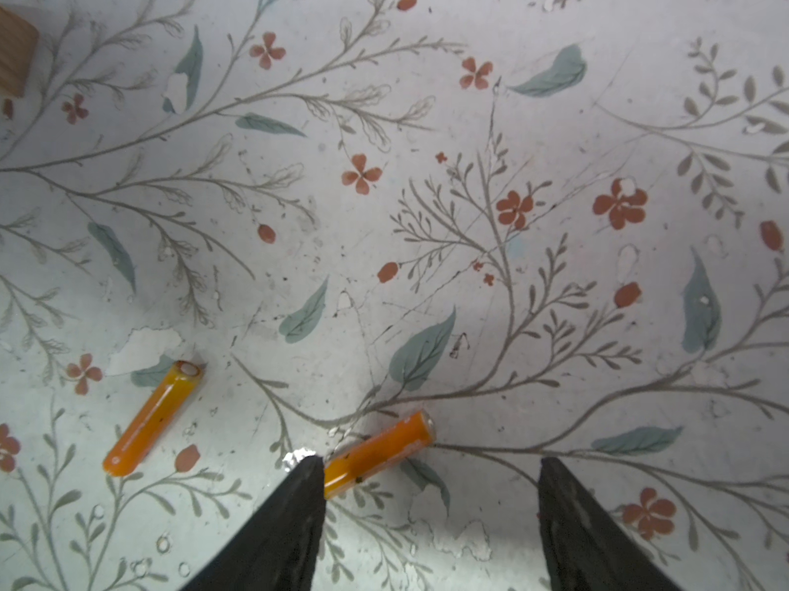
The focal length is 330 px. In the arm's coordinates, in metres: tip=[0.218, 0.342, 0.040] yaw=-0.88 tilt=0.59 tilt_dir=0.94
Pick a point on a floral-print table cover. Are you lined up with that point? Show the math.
Floral-print table cover: pixel (545, 220)
Going straight down, the gripper lands at: (437, 448)
Offset right in the picture ~ 0.038 m
Offset up in the picture ~ 0.074 m
Picture right, in the arm's axes = (cos(yaw), sin(yaw)) = (cos(-0.88), sin(-0.88)) = (0.637, -0.771)
Picture up, in the arm's axes = (-sin(yaw), cos(yaw)) = (0.771, 0.637)
Move = offset right * picture right + offset up * picture up = 0.038 * (0.637, -0.771) + 0.074 * (0.771, 0.637) = (0.081, 0.018) m
Target = tip + move = (0.218, 0.342) + (0.081, 0.018) = (0.299, 0.360) m
Length of the move = sqrt(0.081**2 + 0.018**2) = 0.083 m
Lined up (within 0.02 m)? 0.083 >= 0.02, so no
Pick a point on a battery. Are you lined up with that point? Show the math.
Battery: pixel (383, 450)
Going straight down, the gripper lands at: (437, 448)
Offset right in the picture ~ -0.017 m
Offset up in the picture ~ 0.002 m
Picture right, in the arm's axes = (cos(yaw), sin(yaw)) = (cos(-0.88), sin(-0.88)) = (0.637, -0.771)
Picture up, in the arm's axes = (-sin(yaw), cos(yaw)) = (0.771, 0.637)
Move = offset right * picture right + offset up * picture up = -0.017 * (0.637, -0.771) + 0.002 * (0.771, 0.637) = (-0.009, 0.014) m
Target = tip + move = (0.218, 0.342) + (-0.009, 0.014) = (0.209, 0.356) m
Length of the move = sqrt((-0.009)**2 + 0.014**2) = 0.017 m
Lined up (within 0.02 m)? 0.017 < 0.02, so yes
